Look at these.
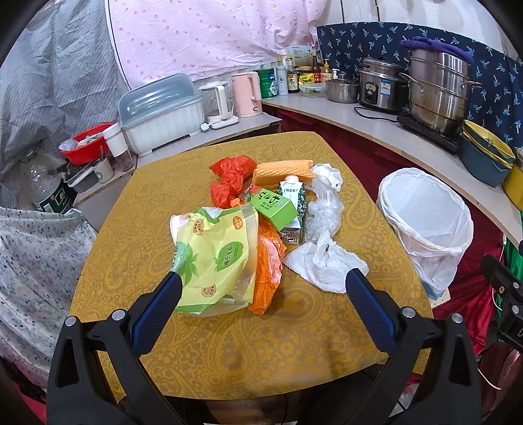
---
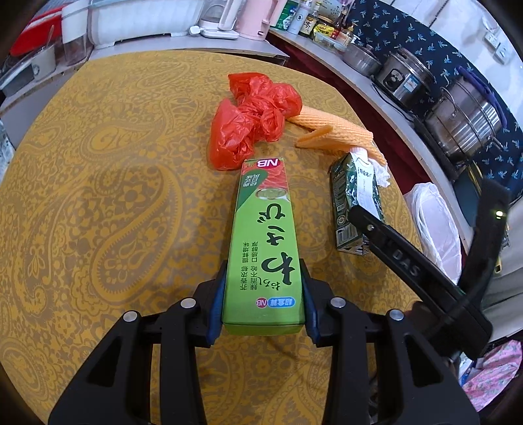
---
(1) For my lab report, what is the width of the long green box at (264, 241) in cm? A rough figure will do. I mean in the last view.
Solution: 4
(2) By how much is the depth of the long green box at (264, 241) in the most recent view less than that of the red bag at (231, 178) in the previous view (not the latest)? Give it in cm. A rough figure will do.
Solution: 29
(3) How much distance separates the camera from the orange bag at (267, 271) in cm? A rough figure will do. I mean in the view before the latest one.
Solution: 23
